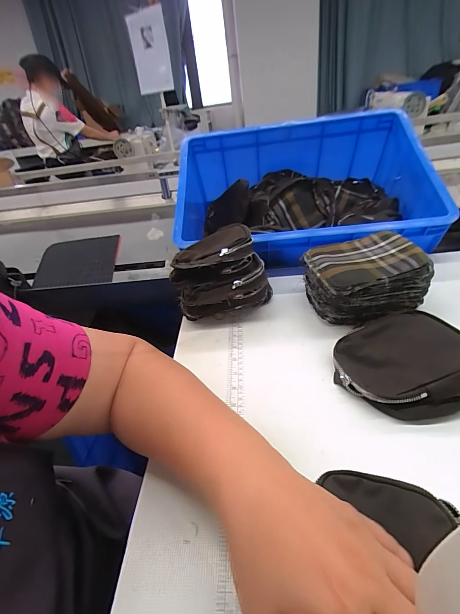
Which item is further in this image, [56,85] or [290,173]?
[56,85]

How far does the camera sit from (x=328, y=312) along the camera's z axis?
45.7 centimetres

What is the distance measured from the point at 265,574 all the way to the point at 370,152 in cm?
90.6

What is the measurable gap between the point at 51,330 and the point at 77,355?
0.103 feet

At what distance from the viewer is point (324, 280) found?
43.8cm

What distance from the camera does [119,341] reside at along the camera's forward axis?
0.349m

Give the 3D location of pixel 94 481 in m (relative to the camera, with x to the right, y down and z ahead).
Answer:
(-0.190, 0.245, 0.438)

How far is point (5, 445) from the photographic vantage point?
9.26 inches

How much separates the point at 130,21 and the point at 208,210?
4.171ft

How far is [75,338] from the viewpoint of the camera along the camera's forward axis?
297mm

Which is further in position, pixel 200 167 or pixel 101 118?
pixel 101 118

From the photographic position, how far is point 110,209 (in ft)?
3.305

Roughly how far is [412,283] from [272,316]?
0.203 m

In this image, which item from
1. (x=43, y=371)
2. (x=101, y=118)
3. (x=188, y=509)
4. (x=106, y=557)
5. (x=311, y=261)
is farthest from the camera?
(x=101, y=118)

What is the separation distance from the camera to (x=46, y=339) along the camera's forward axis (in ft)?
0.877

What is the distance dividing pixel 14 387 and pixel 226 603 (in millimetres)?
221

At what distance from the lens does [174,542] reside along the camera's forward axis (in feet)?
0.850

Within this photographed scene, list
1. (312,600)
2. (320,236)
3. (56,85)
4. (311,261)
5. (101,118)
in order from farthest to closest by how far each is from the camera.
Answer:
1. (101,118)
2. (56,85)
3. (320,236)
4. (311,261)
5. (312,600)

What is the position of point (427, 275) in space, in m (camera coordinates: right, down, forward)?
(0.271, -0.043, 0.427)

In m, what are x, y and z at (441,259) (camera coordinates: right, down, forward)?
(0.404, -0.091, 0.594)

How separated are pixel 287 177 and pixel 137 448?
0.744 meters

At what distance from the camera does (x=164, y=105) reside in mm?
1618
